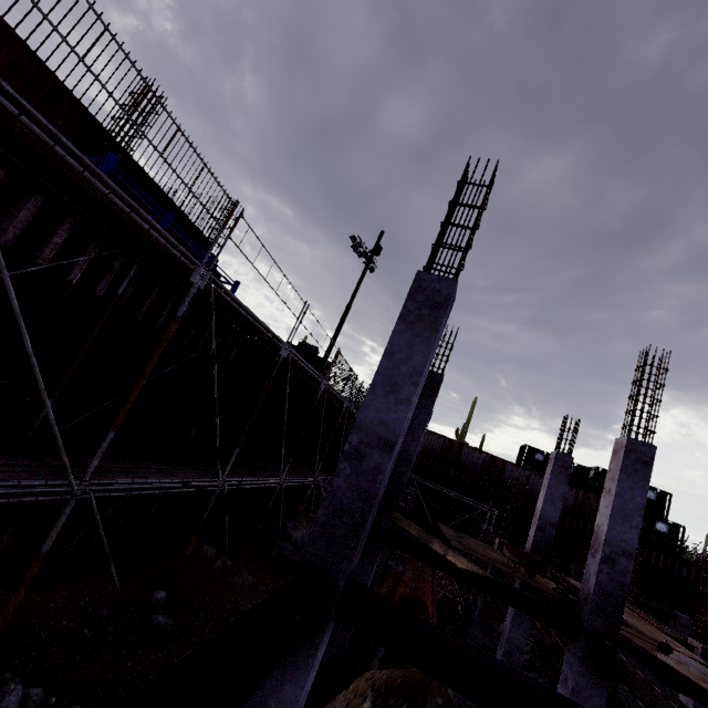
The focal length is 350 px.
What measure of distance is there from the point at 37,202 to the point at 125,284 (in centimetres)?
177

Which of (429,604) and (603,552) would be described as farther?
(429,604)

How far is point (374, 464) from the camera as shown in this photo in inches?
174

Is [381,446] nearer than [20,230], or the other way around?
[381,446]

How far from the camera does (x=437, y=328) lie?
4828 millimetres

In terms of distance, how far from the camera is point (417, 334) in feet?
15.9

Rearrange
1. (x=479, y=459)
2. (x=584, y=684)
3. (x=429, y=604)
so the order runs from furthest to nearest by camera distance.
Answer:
(x=479, y=459) > (x=429, y=604) > (x=584, y=684)

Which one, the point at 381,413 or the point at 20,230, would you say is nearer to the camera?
the point at 381,413

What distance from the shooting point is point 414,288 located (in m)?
5.09

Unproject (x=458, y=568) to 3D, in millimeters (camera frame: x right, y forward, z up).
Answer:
(2473, 8375, -5064)

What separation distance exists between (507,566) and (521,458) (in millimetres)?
30994

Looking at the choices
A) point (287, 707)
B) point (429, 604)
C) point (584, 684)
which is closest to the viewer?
point (287, 707)

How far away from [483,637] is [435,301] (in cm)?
1761

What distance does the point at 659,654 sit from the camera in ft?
24.6

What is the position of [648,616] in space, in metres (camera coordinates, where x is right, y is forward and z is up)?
(11.01, 13.22, -9.81)

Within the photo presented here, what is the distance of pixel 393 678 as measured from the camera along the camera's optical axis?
6027 millimetres

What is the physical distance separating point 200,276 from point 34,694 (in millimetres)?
6217

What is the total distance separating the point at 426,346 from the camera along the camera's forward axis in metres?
4.77

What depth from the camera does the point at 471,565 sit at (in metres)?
8.28

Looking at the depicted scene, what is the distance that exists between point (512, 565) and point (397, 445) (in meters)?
8.64

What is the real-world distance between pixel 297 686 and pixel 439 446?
32.6 meters

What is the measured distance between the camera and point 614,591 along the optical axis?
24.5 ft

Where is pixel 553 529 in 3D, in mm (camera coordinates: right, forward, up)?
(6879, 12195, -6040)
